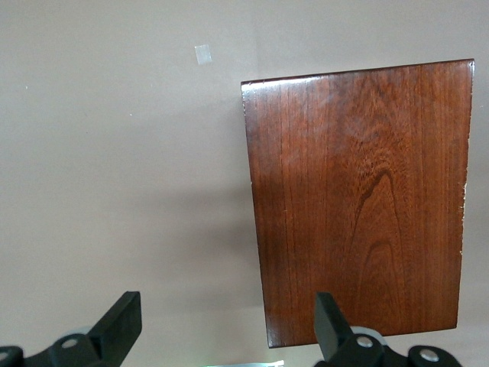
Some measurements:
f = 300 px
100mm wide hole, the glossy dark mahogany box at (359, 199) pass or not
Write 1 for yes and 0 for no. 0
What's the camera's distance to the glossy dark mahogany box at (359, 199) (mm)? about 353mm
